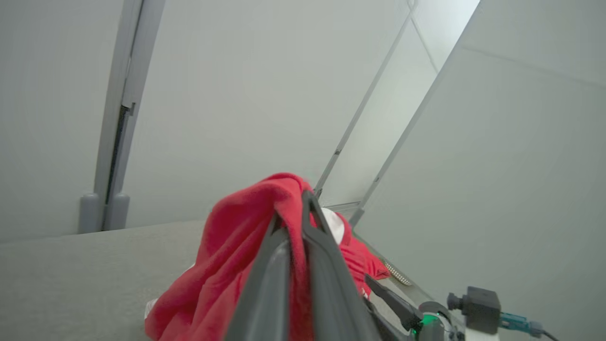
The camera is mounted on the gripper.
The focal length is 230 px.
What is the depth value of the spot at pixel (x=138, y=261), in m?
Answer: 0.331 m from the camera.
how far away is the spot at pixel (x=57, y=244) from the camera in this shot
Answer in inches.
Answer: Roughly 11.8 in.
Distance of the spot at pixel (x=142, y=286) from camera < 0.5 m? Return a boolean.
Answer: true
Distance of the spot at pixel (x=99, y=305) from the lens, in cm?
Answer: Its depth is about 25.6 cm.
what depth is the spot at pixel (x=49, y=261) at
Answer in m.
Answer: I'd estimate 0.274 m.
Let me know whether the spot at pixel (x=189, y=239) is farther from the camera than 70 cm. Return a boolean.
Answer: false
